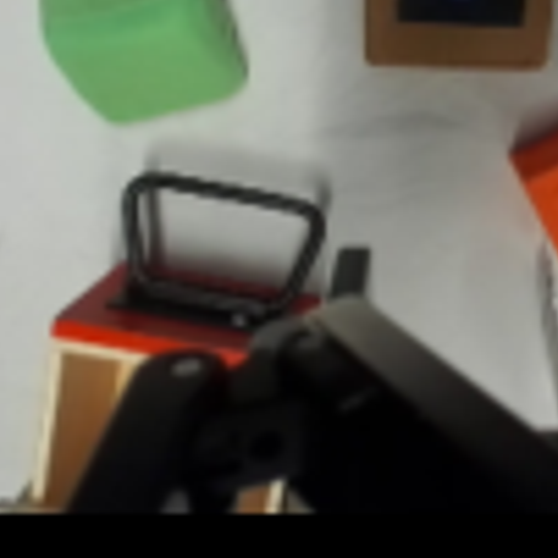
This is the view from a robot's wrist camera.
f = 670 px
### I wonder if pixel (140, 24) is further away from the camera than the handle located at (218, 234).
no

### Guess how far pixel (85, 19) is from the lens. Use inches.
about 12.6 inches

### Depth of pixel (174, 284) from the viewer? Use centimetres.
about 37.6 centimetres

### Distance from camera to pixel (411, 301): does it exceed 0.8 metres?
no

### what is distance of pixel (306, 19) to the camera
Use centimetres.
about 34.4 centimetres

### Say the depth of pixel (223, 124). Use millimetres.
about 375 millimetres

